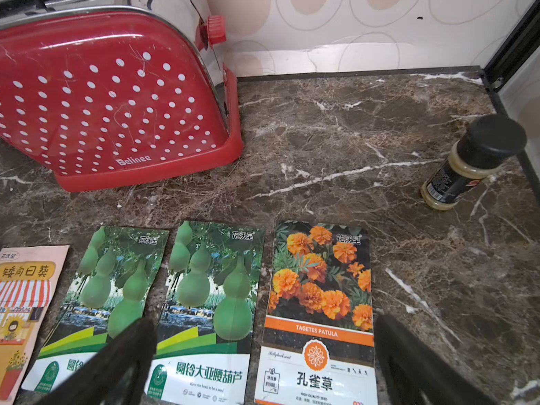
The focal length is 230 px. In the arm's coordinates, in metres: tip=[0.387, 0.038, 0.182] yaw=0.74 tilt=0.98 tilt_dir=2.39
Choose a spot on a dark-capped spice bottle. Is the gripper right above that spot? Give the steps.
Dark-capped spice bottle: at (494, 139)
Spot straight below the gripper: (282, 334)
Gap right in the image: about 0.185 m
Gap up in the image: about 0.133 m
Image right, in the arm's axes = (cos(yaw), sin(yaw)) = (cos(0.74), sin(0.74)) = (0.738, 0.674)
Image up, in the arm's axes = (-sin(yaw), cos(yaw)) = (-0.674, 0.738)
Move = gap right * image right + gap up * image up = 0.185 * (0.738, 0.674) + 0.133 * (-0.674, 0.738) = (0.047, 0.223) m
New position = tip + move = (0.387, 0.038) + (0.047, 0.223) = (0.434, 0.261) m
Length of the move = sqrt(0.047^2 + 0.223^2) = 0.228 m
Lined up (within 0.02 m)? 0.228 >= 0.02, so no
